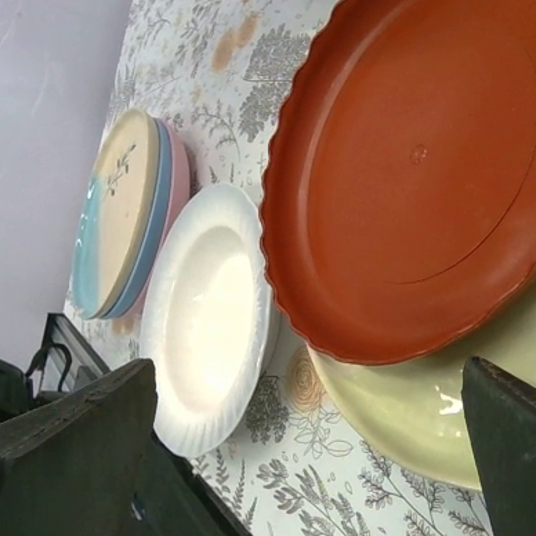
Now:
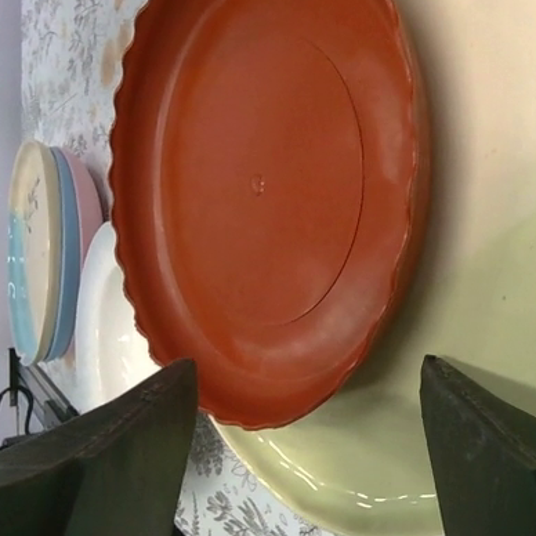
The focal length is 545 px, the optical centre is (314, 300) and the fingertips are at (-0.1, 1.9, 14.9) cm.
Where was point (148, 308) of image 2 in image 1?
[278, 259]
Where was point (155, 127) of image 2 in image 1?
[324, 101]
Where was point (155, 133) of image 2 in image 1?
[323, 105]
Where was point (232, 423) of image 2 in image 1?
[351, 361]
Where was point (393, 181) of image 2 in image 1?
out of view
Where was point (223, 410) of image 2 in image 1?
[340, 351]
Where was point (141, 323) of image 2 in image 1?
[270, 273]
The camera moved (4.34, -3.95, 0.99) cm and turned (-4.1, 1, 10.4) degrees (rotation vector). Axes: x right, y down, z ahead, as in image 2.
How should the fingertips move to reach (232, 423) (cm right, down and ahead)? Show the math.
Match in image 1: (351, 361)
Lens distortion: small
With the camera's turn undone = (351, 361) rotated by (4.1, -1, -10.4) degrees = (348, 315)
Disparity in x = 348 - 232 = 116 px
Pixels from centre = 348 - 314 = 34 px
Depth = (focal length · move right - pixels from centre · move ahead) / disparity = (545 · 4.34 - 34 · 0.99) / 116 = (2365.3 - 33.66) / 116 = 2331.64 / 116 = 20.1 cm
Right of the camera = (x - centre x) · depth / focal length = (232 - 314) · 20.1 / 545 = -3.0 cm
Down from the camera = (y - centre y) · depth / focal length = (423 - 300) · 20.1 / 545 = 4.5 cm
From the fingertips = (right, down, depth) - fingertips = (-3.0, 4.5, 20.1) - (-0.1, 1.9, 14.9) = (-2.9, 2.6, 5.2) cm
Would the fingertips close on that exact spot? no
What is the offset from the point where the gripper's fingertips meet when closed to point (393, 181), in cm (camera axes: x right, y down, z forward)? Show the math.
Match in image 1: out of view, so can't triangulate
Estimated depth ≈ 15.1 cm
Right of the camera = (x - centre x) · depth / focal length = (393 - 314) · 15.1 / 545 = 2.2 cm
Down from the camera = (y - centre y) · depth / focal length = (181 - 300) · 15.1 / 545 = -3.3 cm
From the fingertips = (right, down, depth) - fingertips = (2.2, -3.3, 15.1) - (-0.1, 1.9, 14.9) = (2.3, -5.2, 0.2) cm
Would the fingertips close on that exact spot? no
